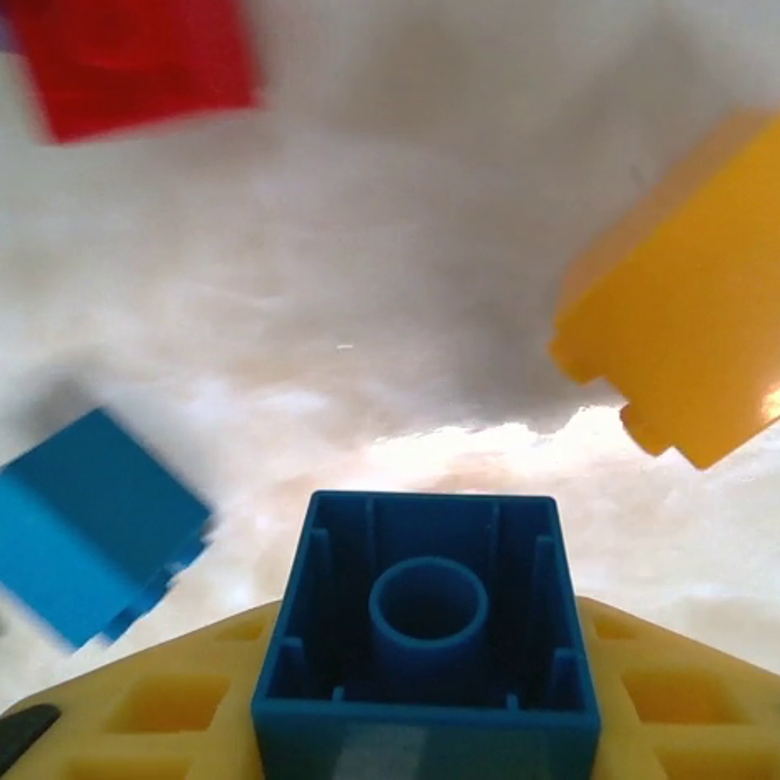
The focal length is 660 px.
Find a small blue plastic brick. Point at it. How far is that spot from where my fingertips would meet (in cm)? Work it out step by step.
Where the fingertips would meet: pixel (427, 635), depth ≈ 9.3 cm
Small blue plastic brick: pixel (425, 659), depth ≈ 7.1 cm
Forward = object depth − fingertip depth = 7.1 − 9.3 = -2.2 cm
Right of the fingertips ≈ 0.0 cm
Down from the fingertips ≈ -0.6 cm
Total distance = √(forward² + right² + down²) = √((-2.2)² + 0.0² + (-0.6)²) = 2.3 cm
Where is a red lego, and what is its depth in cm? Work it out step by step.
Pixel: (118, 57)
Edges: (27, 63), (245, 21)
Size in the image = √((245 − 27)² + (63 − 21)²) = 222 px
Real size ≈ 3.6 cm
Distance = focal length × real size ÷ size in the image = 660 × 3.6 ÷ 222 = 10.7 cm
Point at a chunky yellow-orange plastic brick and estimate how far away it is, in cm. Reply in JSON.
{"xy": [757, 277], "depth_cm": 8.3}
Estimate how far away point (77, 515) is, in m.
0.137
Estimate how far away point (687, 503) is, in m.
0.132
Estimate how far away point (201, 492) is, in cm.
16.2
